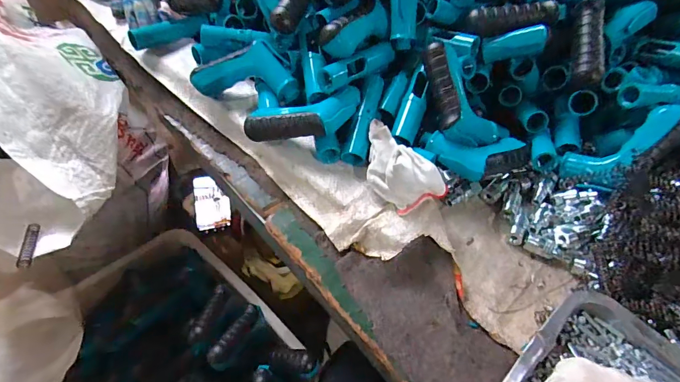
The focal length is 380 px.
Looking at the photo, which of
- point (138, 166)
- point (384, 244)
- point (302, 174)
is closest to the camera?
point (384, 244)

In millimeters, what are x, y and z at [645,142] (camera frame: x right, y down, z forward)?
(338, -54, 423)

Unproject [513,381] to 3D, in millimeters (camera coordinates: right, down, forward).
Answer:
(153, 168, 337)

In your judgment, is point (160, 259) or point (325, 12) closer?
point (325, 12)

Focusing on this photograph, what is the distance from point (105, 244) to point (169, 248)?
13.9cm

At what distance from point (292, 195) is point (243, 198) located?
0.065m

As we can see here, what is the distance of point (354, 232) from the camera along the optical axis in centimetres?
42.6

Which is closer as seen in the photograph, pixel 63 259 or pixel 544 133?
pixel 544 133

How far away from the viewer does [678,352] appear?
0.353m

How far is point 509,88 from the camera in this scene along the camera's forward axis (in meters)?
0.528

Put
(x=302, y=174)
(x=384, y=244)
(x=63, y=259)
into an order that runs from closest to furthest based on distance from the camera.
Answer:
(x=384, y=244), (x=302, y=174), (x=63, y=259)

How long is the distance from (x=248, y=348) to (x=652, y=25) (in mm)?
705

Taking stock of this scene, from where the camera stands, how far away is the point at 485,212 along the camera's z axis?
0.488 m

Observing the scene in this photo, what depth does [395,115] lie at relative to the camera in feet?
1.563

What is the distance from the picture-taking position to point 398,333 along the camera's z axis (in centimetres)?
38.3

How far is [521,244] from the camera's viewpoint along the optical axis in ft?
1.494

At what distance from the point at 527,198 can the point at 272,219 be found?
322 millimetres

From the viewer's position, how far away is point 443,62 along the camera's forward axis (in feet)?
1.473

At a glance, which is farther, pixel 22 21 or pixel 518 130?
pixel 22 21

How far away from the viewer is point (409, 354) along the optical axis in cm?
37.3

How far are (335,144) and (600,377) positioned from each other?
326 mm

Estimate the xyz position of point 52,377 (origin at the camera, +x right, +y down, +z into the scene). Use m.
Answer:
(-0.431, 0.279, 0.572)

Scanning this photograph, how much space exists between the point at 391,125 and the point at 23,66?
17.72 inches
